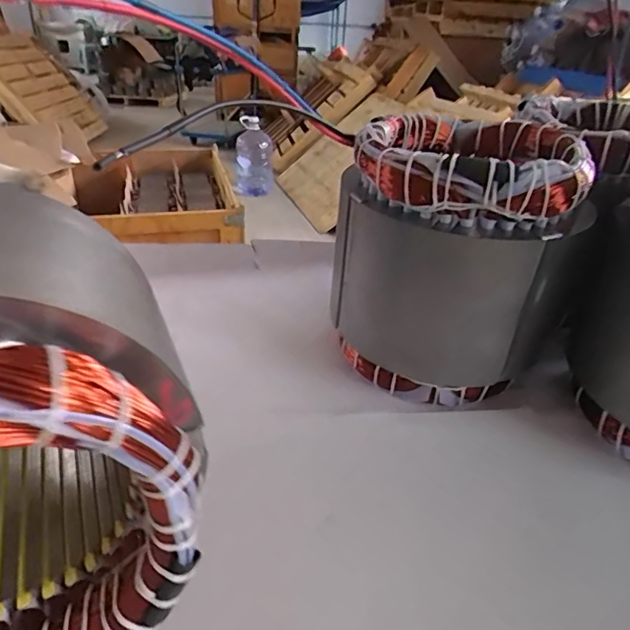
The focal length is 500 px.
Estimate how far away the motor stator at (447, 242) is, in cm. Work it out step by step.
Edges: (451, 118), (451, 407)
Physical size: about 19.9 cm
Size in the image = 407 - 118 = 289 px
Depth = focal length * physical size / size in the image = 500 * 19.9 / 289 = 34.4 cm
